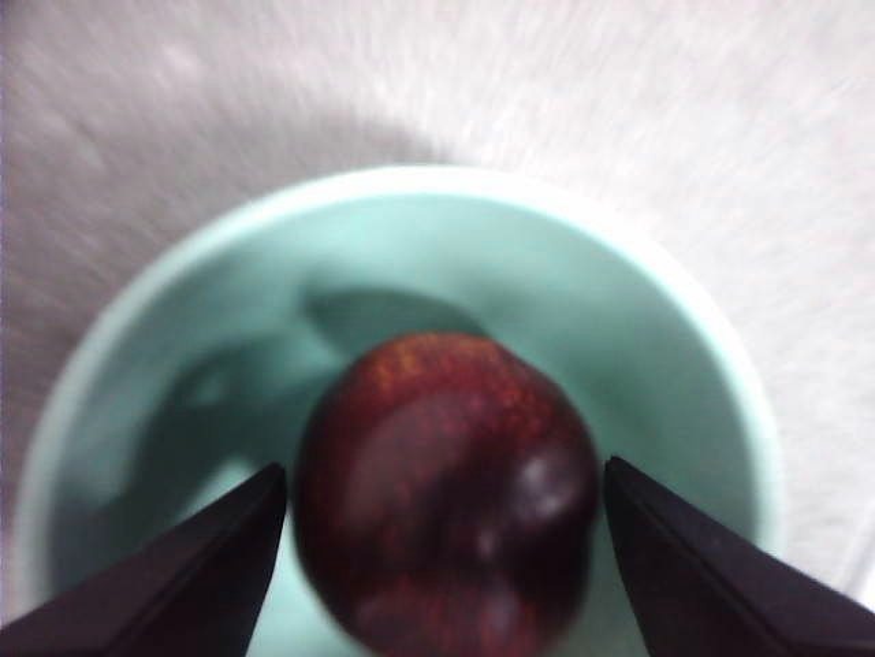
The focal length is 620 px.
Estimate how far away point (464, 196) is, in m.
0.097
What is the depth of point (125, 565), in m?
0.084
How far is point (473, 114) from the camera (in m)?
0.151
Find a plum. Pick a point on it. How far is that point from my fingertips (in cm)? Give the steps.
Where the fingertips would meet: pixel (452, 478), depth: about 12.3 cm
Plum: pixel (445, 494), depth: about 9.6 cm
Forward = object depth - fingertip depth = 9.6 - 12.3 = -2.7 cm
Right of the fingertips: about -0.1 cm
Down from the fingertips: about -0.4 cm
Straight-line distance = sqrt(forward^2 + right^2 + down^2) = sqrt((-2.7)^2 + (-0.1)^2 + (-0.4)^2) = 2.7 cm
